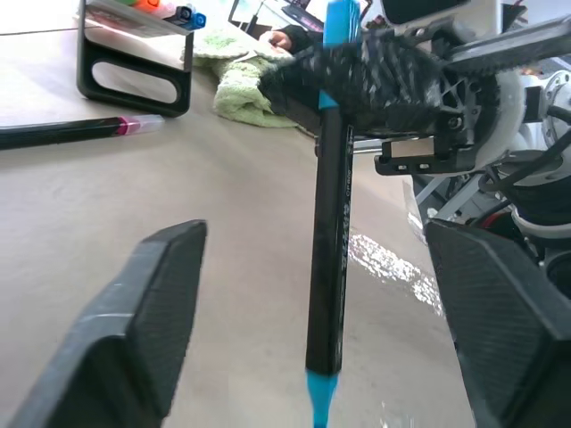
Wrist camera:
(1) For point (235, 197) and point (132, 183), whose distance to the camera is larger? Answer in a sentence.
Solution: Seen from the camera, of point (235, 197) and point (132, 183) the further one is point (235, 197).
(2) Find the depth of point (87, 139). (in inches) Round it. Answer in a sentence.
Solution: The picture puts point (87, 139) at a depth of 8 in.
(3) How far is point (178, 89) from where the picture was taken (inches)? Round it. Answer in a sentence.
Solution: The distance between the lens and point (178, 89) is 11 in.
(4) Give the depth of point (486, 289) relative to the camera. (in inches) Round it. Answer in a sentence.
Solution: Along the camera's viewing axis, point (486, 289) is 3 in out.
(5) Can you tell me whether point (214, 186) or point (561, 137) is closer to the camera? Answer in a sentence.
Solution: Of point (214, 186) and point (561, 137), the one in front from the camera's view is point (561, 137).
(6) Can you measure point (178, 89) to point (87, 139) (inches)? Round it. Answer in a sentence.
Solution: In the real scene, point (178, 89) and point (87, 139) are separated by 4 in, point to point.
